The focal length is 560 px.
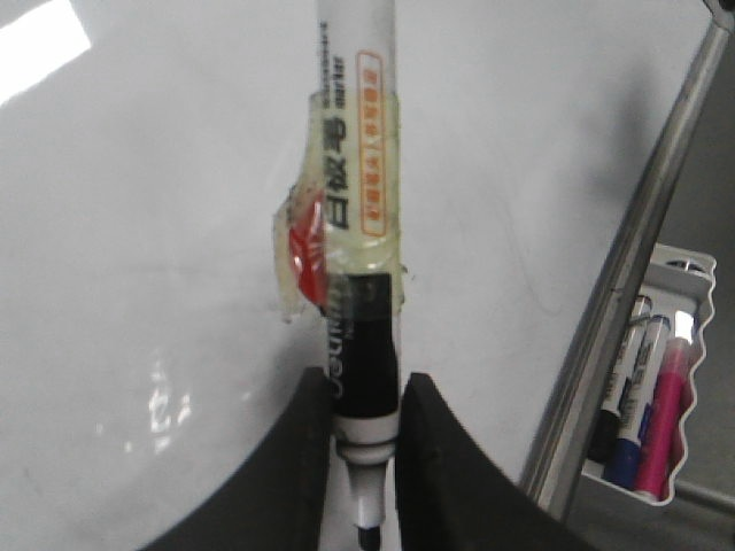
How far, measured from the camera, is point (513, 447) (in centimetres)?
19.7

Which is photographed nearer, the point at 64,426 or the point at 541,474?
the point at 64,426

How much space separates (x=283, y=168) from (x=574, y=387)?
5.39 inches

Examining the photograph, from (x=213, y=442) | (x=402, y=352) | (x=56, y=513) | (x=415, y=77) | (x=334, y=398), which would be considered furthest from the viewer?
(x=415, y=77)

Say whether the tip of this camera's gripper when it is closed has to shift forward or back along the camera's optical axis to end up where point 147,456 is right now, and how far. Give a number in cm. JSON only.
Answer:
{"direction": "forward", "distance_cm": 2.0}

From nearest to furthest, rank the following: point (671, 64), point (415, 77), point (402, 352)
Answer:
point (402, 352), point (415, 77), point (671, 64)

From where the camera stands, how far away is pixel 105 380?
136 mm

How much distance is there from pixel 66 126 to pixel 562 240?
7.66 inches

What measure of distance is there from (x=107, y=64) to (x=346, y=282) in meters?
0.104

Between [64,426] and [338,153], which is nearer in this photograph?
[338,153]

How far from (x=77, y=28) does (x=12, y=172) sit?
4.7cm

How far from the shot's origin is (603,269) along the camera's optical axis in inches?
10.20

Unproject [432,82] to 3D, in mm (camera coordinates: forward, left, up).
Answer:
(234, -26, 70)

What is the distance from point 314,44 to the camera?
0.672 feet

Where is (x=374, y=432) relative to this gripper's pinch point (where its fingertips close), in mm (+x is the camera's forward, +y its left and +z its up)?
(-8, -2, -1)

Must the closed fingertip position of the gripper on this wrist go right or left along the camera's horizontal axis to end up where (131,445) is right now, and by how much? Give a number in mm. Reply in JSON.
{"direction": "left", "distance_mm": 56}

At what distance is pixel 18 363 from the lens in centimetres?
12.8

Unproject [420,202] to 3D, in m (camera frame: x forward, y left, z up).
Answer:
(0.210, -0.020, 0.019)

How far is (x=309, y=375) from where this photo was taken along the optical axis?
0.363 ft

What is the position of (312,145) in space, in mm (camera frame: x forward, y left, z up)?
(109, 11, 21)

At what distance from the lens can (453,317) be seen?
0.661ft

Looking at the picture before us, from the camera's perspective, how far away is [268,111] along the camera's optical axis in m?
0.186

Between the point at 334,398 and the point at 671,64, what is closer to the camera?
the point at 334,398

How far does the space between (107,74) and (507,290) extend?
0.508 ft

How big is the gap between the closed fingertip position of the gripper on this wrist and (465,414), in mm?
84

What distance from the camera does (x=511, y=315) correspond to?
21.8 cm
